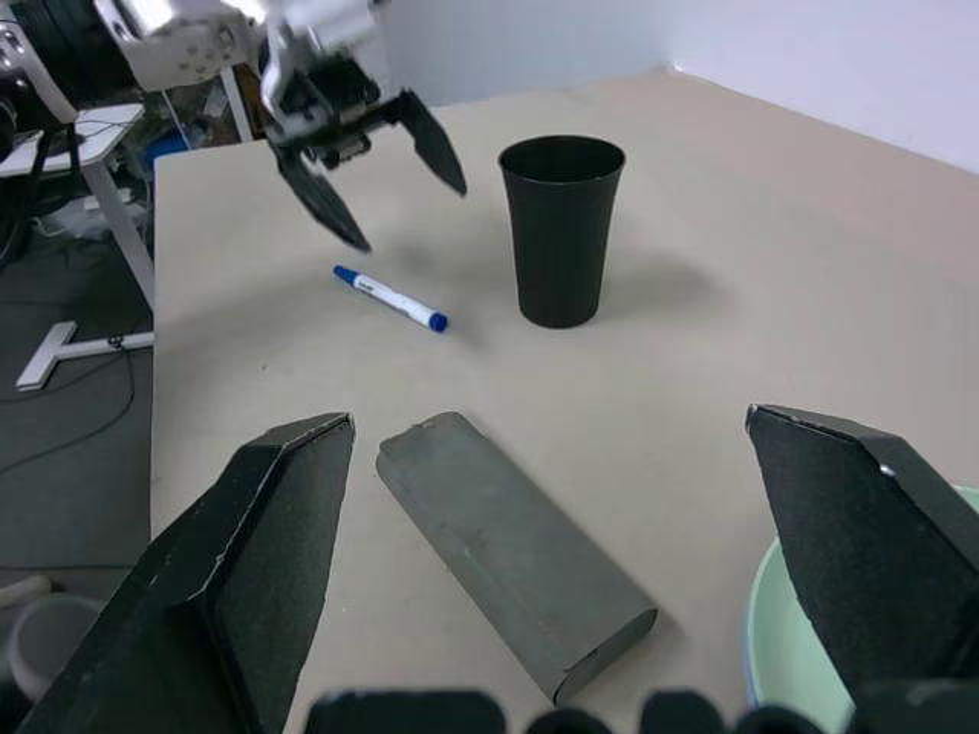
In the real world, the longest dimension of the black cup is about 0.120 meters.
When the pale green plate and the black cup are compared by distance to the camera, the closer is the pale green plate.
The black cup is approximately 0.061 meters in width.
